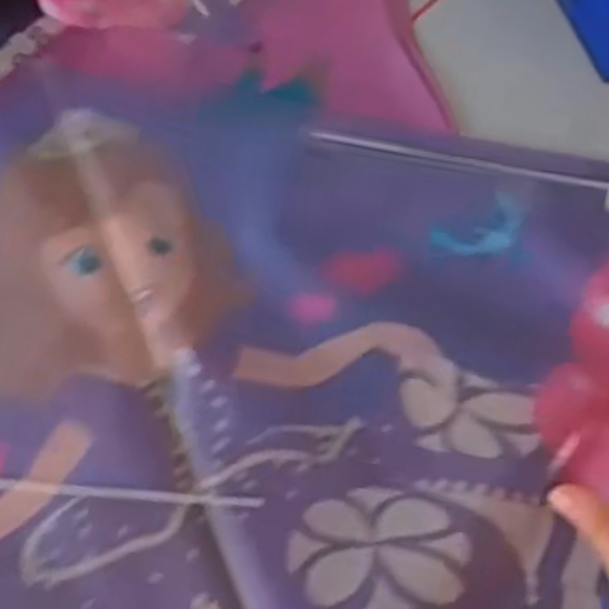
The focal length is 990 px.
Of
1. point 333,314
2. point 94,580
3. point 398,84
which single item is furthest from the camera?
point 398,84

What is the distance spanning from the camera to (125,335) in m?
0.52

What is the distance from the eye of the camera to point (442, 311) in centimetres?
53.9

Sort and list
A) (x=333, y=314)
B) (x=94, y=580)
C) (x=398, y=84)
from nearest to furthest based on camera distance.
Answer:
(x=94, y=580), (x=333, y=314), (x=398, y=84)

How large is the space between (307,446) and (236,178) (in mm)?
162

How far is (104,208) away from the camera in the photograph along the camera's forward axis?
0.55 metres

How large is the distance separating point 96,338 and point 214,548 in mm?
128

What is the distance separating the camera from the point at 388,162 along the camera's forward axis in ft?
1.90

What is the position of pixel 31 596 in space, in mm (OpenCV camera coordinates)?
(-134, 142, 472)

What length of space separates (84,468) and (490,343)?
8.71 inches

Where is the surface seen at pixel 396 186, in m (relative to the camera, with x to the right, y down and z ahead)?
(0.051, -0.066, 0.569)

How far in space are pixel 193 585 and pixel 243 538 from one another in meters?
0.03

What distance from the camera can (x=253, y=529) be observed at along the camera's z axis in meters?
0.49

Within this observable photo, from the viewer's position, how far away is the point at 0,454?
0.50 meters

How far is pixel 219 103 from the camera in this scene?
58.8cm

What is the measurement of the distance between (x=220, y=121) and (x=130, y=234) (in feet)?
0.30

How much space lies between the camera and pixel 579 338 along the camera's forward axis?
0.53 metres

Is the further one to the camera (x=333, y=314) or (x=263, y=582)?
(x=333, y=314)

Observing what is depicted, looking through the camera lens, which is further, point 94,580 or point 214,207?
point 214,207

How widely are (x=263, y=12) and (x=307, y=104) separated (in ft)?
0.22

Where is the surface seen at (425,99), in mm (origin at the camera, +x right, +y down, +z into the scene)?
(70, -120, 593)

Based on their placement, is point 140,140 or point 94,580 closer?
point 94,580

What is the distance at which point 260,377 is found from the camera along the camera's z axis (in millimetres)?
515
